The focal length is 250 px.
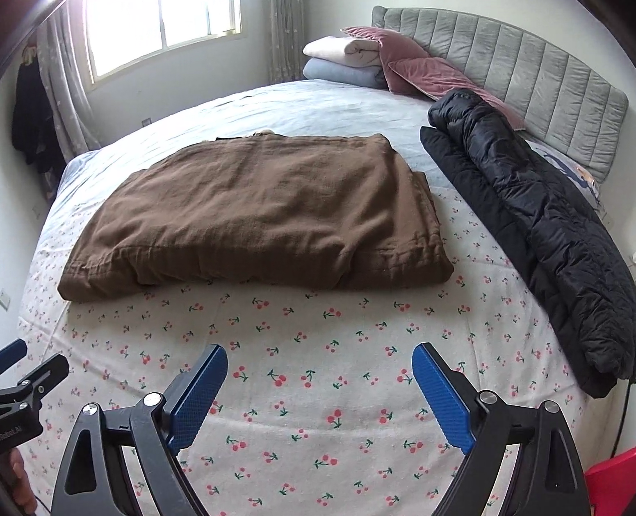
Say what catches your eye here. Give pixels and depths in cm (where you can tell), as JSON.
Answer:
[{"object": "headboard", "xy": [525, 71]}, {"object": "brown garment", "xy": [254, 210], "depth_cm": 27.5}, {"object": "pink pillows", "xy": [422, 71], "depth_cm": 94.5}, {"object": "black jacket", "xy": [545, 235]}, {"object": "sheet", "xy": [320, 399], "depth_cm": 18.2}]

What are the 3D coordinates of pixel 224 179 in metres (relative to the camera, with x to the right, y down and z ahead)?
(-0.134, -0.114, 0.336)

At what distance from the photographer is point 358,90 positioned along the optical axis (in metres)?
1.077

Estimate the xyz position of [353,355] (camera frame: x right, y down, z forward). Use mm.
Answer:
(31, 85, 207)

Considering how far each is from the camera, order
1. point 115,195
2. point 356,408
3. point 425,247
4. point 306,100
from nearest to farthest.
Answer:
point 356,408, point 425,247, point 115,195, point 306,100

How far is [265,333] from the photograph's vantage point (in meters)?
0.221

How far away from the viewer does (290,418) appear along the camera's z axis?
0.562ft

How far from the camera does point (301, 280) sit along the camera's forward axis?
0.815 feet

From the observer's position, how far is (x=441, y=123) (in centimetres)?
45.6

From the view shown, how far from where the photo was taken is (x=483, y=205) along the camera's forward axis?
34.6 cm

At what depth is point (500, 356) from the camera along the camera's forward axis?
7.71 inches

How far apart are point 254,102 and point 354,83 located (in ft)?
2.100

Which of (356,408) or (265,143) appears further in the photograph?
(265,143)

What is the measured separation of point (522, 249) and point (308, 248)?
0.291 metres

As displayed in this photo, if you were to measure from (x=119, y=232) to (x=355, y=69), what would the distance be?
141.4 centimetres

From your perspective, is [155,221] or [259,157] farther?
[259,157]

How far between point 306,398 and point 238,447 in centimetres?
7.3

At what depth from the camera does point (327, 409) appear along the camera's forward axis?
17.6 centimetres
